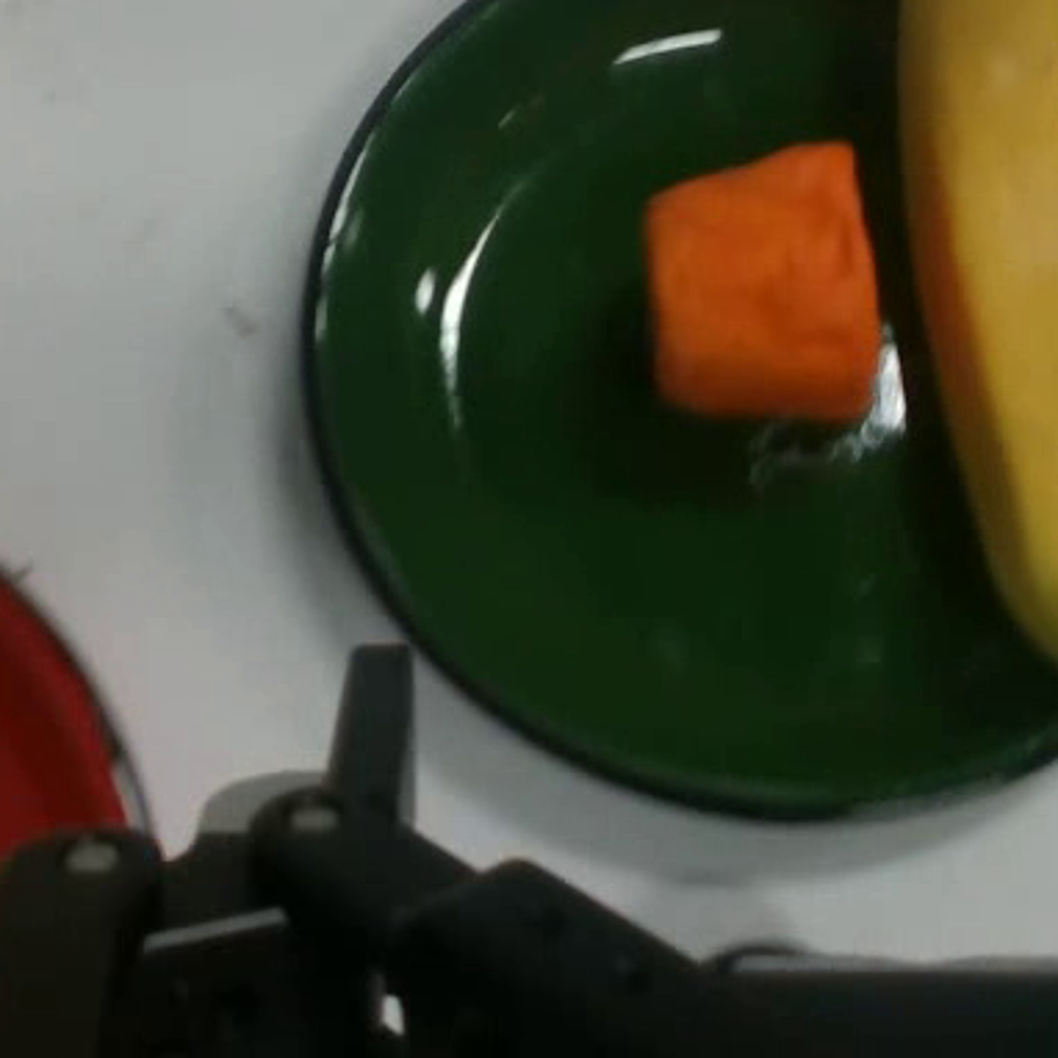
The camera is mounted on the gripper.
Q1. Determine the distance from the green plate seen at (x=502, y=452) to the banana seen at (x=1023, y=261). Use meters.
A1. 0.126 meters.

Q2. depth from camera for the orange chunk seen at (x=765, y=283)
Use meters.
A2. 0.356 meters.

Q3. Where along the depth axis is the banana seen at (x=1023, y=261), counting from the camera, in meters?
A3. 0.371 meters.

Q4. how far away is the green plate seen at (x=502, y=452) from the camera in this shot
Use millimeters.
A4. 401 millimeters.

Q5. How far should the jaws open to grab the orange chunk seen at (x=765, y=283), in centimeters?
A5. 4.8 centimeters.

